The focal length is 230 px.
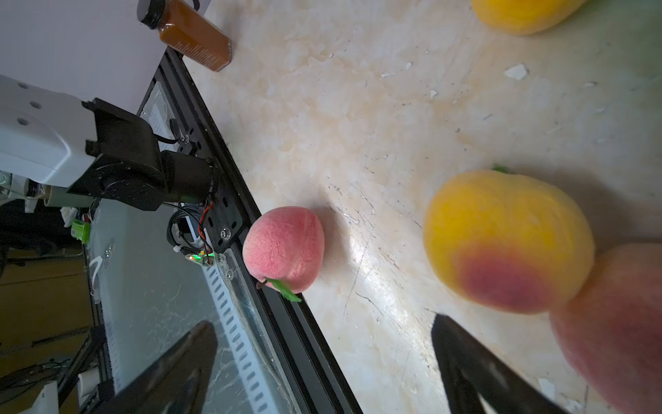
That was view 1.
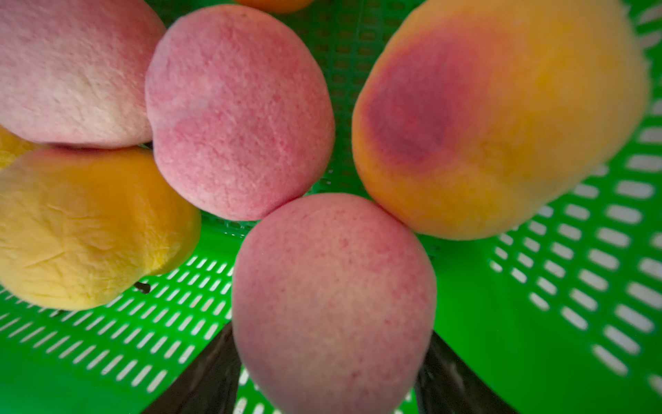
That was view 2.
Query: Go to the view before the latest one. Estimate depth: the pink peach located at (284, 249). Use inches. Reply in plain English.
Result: From where the picture was taken, the pink peach located at (284, 249) is about 7.5 in away.
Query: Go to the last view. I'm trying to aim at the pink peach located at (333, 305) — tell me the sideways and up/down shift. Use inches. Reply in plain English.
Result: Lining up the fingers on the pink peach located at (333, 305) means moving them 0.1 in right and 1.2 in up.
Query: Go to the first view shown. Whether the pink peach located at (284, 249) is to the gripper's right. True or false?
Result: false
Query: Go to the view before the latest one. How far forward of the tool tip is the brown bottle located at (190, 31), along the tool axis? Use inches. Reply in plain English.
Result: The fingertips would draw even with the brown bottle located at (190, 31) after a forward move of 12.0 in.
